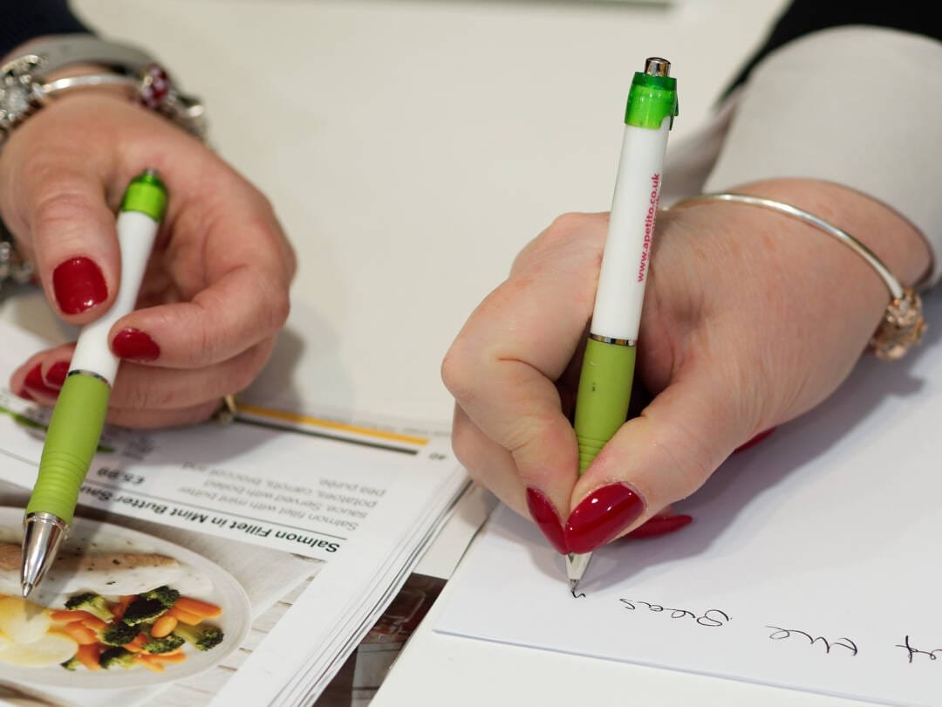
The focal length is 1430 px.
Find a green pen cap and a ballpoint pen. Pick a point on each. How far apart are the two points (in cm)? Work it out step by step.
Green pen cap: at (651, 95), depth ≈ 32.5 cm
Ballpoint pen: at (623, 271), depth ≈ 33.5 cm
Gap in the image plane ≈ 4.0 cm
Depth gap = 33.5 - 32.5 = 1.0 cm
Straight-line distance = sqrt(gap in the image plane^2 + depth gap^2) = sqrt(4.0^2 + 1.0^2) = 4.1 cm
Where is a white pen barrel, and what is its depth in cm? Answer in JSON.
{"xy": [629, 233], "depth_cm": 33.5}
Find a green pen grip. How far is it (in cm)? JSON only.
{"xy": [70, 445], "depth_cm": 36.0}
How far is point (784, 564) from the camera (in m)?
0.36
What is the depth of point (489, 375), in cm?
33.7
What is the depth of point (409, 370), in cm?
46.1
